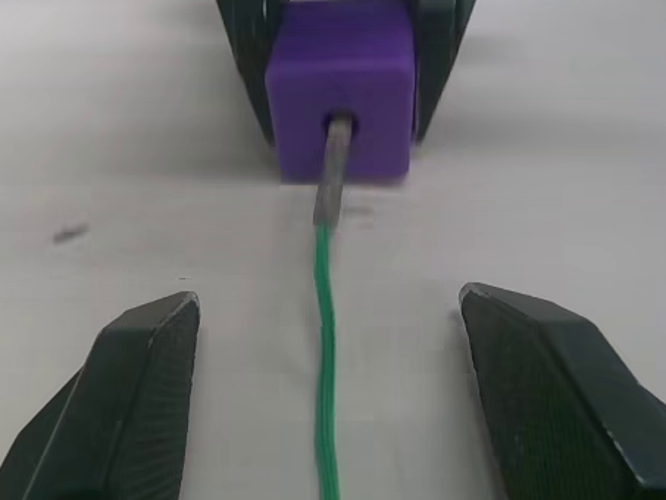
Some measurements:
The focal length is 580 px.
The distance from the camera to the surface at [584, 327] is 3.0 inches.
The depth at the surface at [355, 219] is 4.8 inches.
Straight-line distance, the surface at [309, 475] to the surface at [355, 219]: 2.1 inches.
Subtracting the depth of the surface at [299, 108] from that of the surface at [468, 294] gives -0.8 inches.
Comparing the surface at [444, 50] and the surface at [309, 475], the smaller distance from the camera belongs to the surface at [309, 475].
